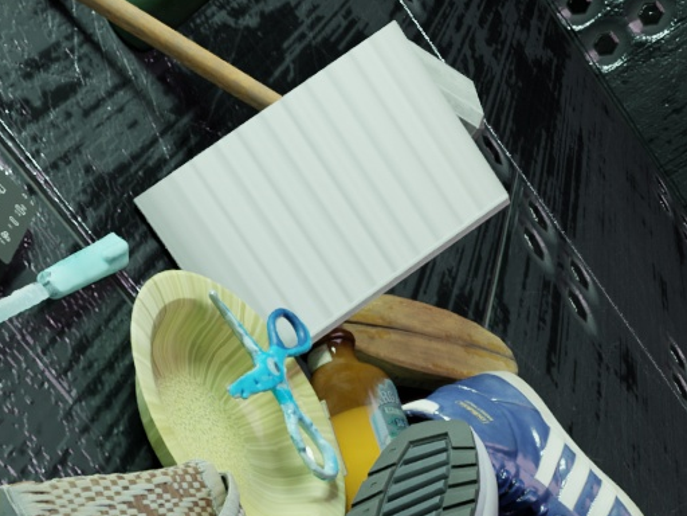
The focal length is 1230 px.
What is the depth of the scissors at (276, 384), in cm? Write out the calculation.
Edge pixels: (211, 291), (333, 481)
Actual span across the line of sight: about 13.7 cm
Span in the image = sqrt((333 - 211)^2 + (481 - 291)^2) = 226 px
Depth = focal length * actual span / span in the image = 1230 * 13.7 / 226 = 74.6 cm
